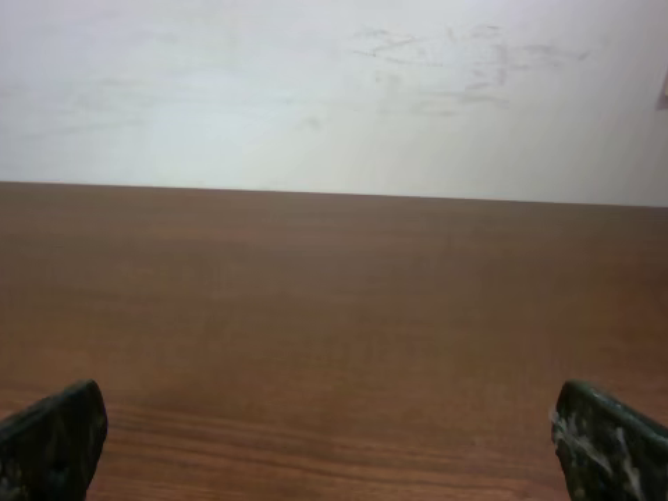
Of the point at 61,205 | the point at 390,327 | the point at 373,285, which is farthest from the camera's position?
the point at 61,205

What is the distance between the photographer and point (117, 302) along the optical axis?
41.3cm

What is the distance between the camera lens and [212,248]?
501mm

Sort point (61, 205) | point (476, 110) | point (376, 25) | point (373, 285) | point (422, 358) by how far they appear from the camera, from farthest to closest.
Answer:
1. point (61, 205)
2. point (476, 110)
3. point (376, 25)
4. point (373, 285)
5. point (422, 358)

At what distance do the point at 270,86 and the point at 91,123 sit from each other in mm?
261

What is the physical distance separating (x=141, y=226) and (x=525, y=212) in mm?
483

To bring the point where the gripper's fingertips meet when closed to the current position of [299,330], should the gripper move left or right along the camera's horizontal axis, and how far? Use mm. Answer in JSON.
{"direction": "left", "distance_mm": 27}

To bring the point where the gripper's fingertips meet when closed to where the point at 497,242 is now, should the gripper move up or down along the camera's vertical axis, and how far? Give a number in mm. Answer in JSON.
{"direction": "up", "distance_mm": 43}

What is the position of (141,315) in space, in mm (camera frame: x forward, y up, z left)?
(396, -57, 171)

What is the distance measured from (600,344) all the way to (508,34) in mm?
353

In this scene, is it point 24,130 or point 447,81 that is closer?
point 447,81

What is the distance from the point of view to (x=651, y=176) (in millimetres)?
574

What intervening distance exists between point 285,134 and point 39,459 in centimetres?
55.4

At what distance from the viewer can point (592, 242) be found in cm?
51.3

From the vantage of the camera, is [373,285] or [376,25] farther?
[376,25]

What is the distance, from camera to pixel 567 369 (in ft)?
1.12

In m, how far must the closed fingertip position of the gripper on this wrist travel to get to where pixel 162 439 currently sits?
0.24

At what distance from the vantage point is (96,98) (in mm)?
596

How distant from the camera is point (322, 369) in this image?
1.118 feet

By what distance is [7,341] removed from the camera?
0.36m

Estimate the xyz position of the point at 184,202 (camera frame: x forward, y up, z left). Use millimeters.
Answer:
(606, 65, 202)

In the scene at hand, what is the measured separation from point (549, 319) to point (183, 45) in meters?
0.51

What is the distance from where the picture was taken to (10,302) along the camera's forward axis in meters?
0.41

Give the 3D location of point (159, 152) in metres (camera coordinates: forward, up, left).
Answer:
(0.625, 0.137, 0.244)

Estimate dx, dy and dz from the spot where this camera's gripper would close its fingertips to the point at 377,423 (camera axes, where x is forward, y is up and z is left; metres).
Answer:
(0.203, -0.080, -0.030)

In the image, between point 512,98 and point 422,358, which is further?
point 512,98

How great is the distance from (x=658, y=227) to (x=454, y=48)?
12.92 inches
